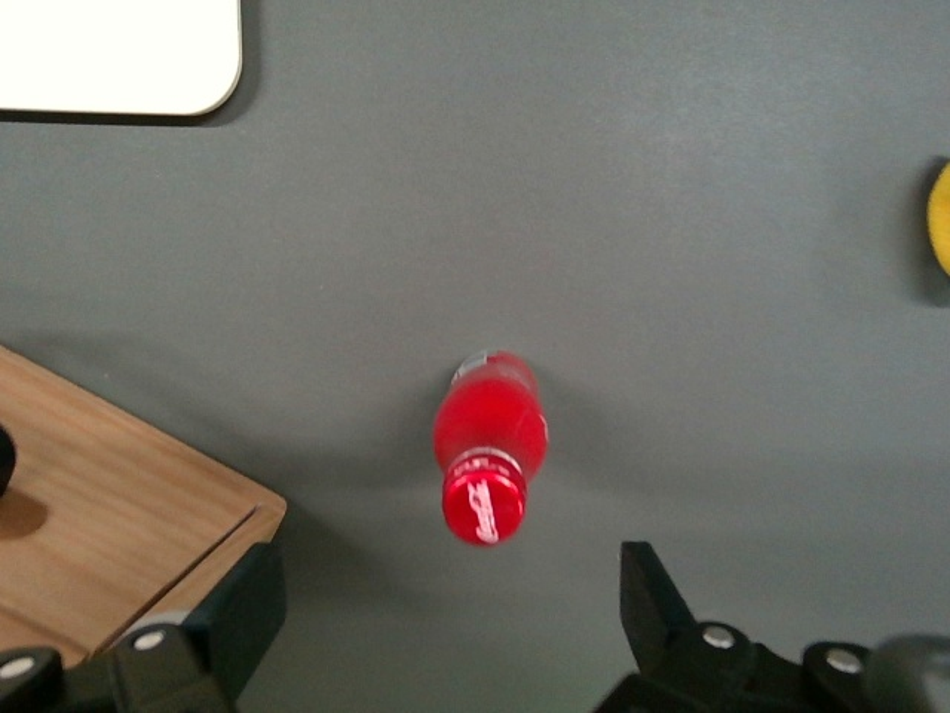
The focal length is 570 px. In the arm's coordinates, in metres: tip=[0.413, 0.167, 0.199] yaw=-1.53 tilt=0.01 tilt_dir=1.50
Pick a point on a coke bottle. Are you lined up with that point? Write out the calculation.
Coke bottle: at (490, 431)
Where the gripper would land: (450, 526)
Gap right in the picture ≈ 0.013 m
Gap up in the picture ≈ 0.015 m
Picture right, in the arm's axes = (cos(yaw), sin(yaw)) = (cos(-1.53), sin(-1.53)) = (0.041, -0.999)
Picture up, in the arm's axes = (-sin(yaw), cos(yaw)) = (0.999, 0.041)
Move = gap right × picture right + gap up × picture up = 0.013 × (0.041, -0.999) + 0.015 × (0.999, 0.041) = (0.016, -0.012) m
New position = tip + move = (0.413, 0.167) + (0.016, -0.012) = (0.429, 0.155) m
Length of the move = √(0.016² + (-0.012)²) = 0.02000 m
Lined up (within 0.02 m)? 0.02000 ≥ 0.02, so no
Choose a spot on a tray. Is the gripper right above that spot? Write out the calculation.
Tray: at (119, 60)
Where the gripper would land: (450, 526)
Gap right in the picture ≈ -0.203 m
Gap up in the picture ≈ 0.209 m
Picture right, in the arm's axes = (cos(yaw), sin(yaw)) = (cos(-1.53), sin(-1.53)) = (0.041, -0.999)
Picture up, in the arm's axes = (-sin(yaw), cos(yaw)) = (0.999, 0.041)
Move = gap right × picture right + gap up × picture up = -0.203 × (0.041, -0.999) + 0.209 × (0.999, 0.041) = (0.200, 0.211) m
New position = tip + move = (0.413, 0.167) + (0.200, 0.211) = (0.613, 0.378) m
Length of the move = √(0.200² + 0.211²) = 0.291 m
Lined up (within 0.02 m)? 0.291 ≥ 0.02, so no
